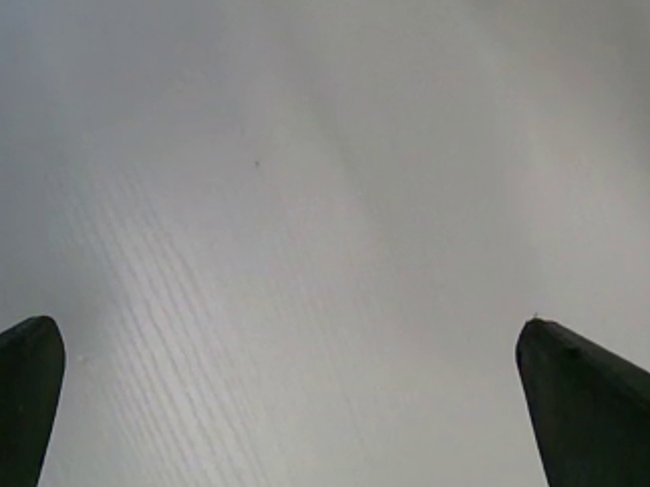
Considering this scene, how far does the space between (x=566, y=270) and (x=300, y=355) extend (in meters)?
0.158

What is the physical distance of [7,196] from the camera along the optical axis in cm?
30.6

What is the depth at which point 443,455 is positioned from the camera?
38.8cm

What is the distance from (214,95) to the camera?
342 mm

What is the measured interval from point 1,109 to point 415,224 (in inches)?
7.62

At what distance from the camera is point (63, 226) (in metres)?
0.314

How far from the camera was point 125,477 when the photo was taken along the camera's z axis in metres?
0.324

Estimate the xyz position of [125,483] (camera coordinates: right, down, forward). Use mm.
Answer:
(-83, 100, 324)

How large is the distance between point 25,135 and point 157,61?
64 millimetres

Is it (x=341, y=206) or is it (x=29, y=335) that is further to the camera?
(x=341, y=206)

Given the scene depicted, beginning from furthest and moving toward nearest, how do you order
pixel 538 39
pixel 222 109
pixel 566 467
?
pixel 538 39, pixel 222 109, pixel 566 467

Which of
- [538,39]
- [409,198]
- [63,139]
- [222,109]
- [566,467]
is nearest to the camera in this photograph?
[566,467]

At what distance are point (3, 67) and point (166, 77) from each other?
0.065 meters

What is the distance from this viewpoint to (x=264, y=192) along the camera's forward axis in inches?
13.80

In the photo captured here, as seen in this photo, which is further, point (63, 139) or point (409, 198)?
point (409, 198)

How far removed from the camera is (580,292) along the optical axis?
42.5 centimetres

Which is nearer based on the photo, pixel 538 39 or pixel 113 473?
pixel 113 473

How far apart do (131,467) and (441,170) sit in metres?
0.200

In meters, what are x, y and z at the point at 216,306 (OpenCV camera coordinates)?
(-0.048, 0.027, 0.341)

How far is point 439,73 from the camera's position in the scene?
0.389 meters

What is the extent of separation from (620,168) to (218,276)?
23.9 centimetres

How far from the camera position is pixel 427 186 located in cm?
38.6

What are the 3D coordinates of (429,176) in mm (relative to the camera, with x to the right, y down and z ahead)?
(51, -33, 387)
